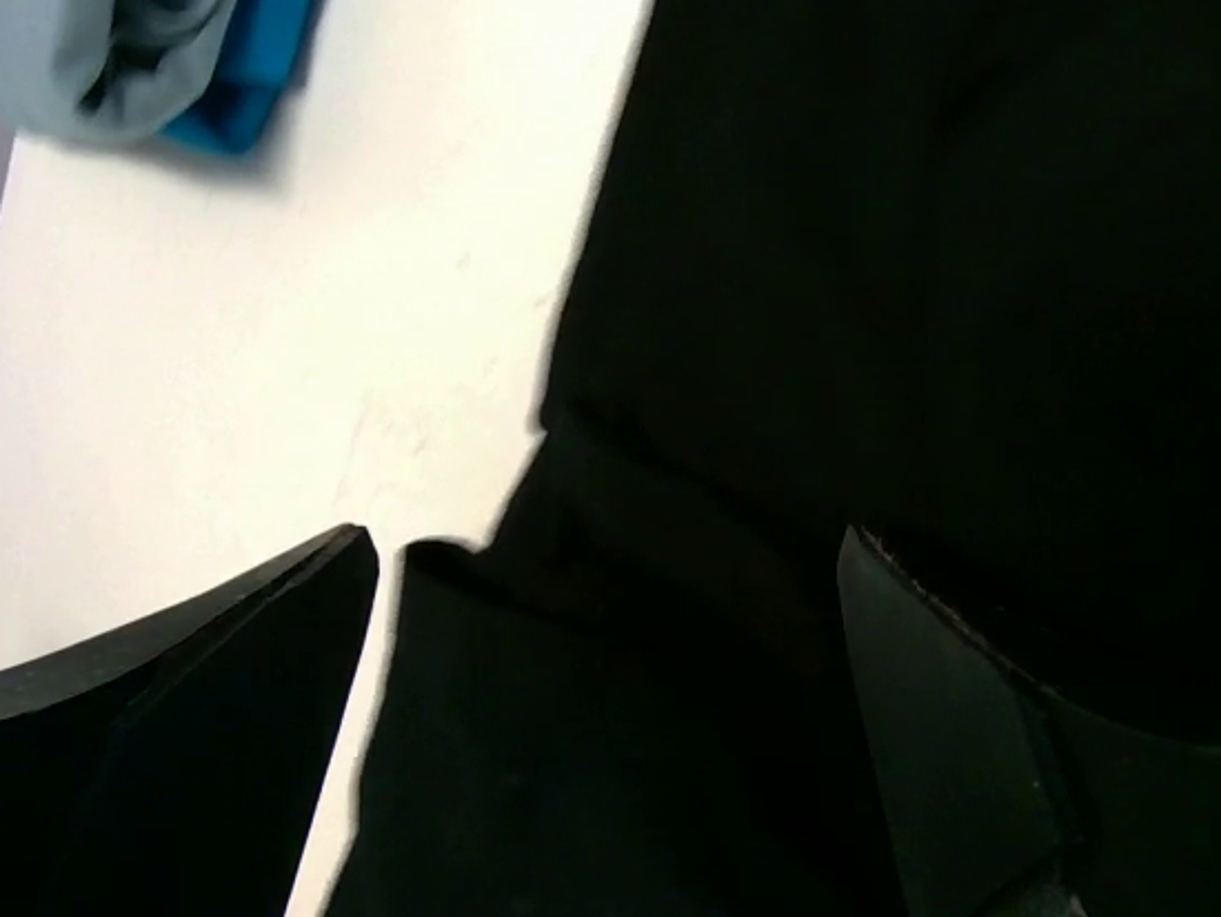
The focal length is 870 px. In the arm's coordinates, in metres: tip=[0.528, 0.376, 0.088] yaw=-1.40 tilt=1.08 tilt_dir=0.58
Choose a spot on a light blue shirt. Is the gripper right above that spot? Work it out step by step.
Light blue shirt: pixel (123, 7)
Spot straight below the gripper: (751, 538)
Gap right in the image ≈ -0.209 m
Gap up in the image ≈ 0.168 m
Image right, in the arm's axes = (cos(yaw), sin(yaw)) = (cos(-1.40), sin(-1.40)) = (0.170, -0.985)
Image up, in the arm's axes = (-sin(yaw), cos(yaw)) = (0.985, 0.170)
Move = gap right × image right + gap up × image up = -0.209 × (0.170, -0.985) + 0.168 × (0.985, 0.170) = (0.130, 0.234) m
Target = tip + move = (0.528, 0.376) + (0.130, 0.234) = (0.658, 0.610) m
Length of the move = √(0.130² + 0.234²) = 0.268 m
Lined up (within 0.02 m)? 0.268 ≥ 0.02, so no
